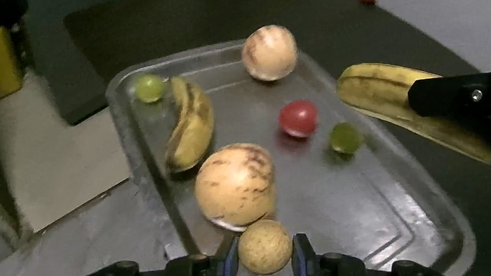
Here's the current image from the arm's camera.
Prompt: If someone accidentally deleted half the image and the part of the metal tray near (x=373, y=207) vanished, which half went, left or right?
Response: right

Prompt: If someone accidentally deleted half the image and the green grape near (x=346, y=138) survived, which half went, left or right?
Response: left

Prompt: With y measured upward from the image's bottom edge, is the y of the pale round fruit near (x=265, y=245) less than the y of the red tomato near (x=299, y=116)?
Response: yes

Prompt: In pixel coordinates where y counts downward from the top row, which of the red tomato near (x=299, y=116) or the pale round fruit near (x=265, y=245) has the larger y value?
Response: the pale round fruit

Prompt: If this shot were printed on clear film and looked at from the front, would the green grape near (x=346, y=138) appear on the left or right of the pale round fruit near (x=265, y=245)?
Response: right

